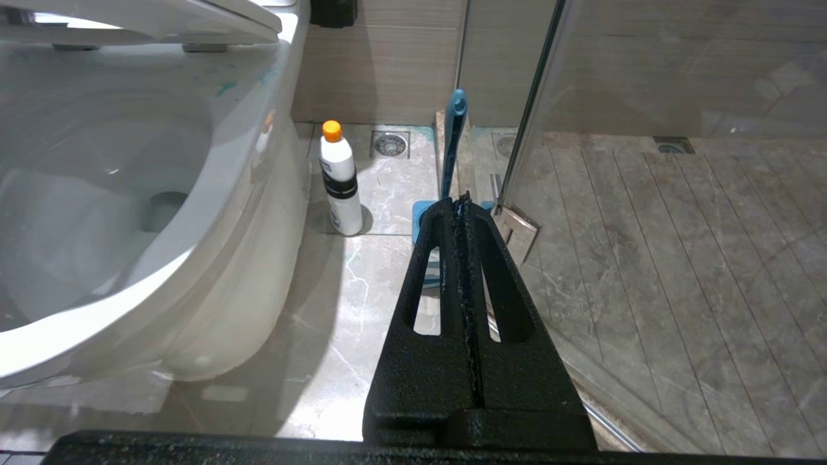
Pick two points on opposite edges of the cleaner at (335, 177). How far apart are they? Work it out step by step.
Real size ≈ 6.2 cm
Edges: (323, 180), (356, 174)
Size in the image = √((356 - 323)² + (180 - 174)²) = 34 px
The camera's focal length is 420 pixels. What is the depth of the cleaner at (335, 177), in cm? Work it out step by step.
Distance = focal length × real size / size in the image = 420 × 6.2 / 34 = 76.6 cm
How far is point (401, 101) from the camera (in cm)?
105.4
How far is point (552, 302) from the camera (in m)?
0.579
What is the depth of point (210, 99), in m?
0.531
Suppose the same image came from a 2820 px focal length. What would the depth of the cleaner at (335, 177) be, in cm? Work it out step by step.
Distance = focal length × real size / size in the image = 2820 × 6.2 / 34 = 514.2 cm
